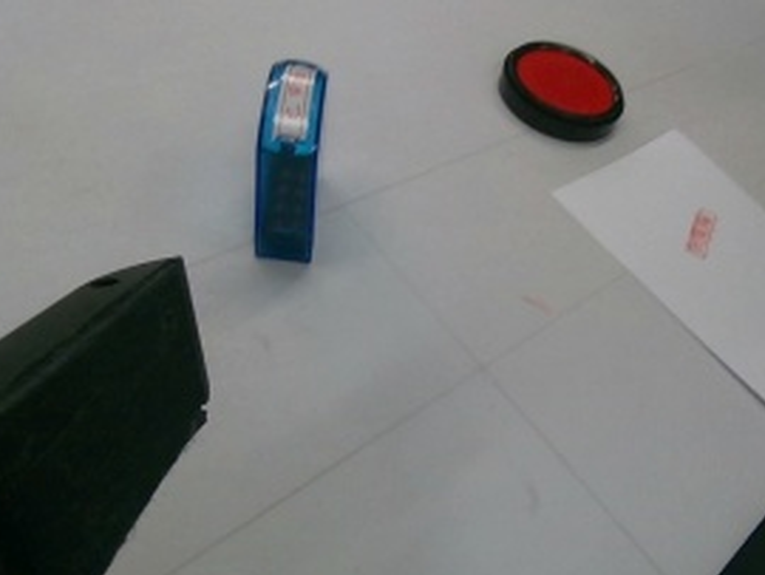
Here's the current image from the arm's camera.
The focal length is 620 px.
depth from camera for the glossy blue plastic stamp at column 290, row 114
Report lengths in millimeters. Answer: Roughly 201 mm from the viewpoint.
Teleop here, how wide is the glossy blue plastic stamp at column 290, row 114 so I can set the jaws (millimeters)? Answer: 18 mm
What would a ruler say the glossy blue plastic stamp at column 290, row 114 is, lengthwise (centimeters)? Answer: I make the glossy blue plastic stamp at column 290, row 114 about 7 cm.
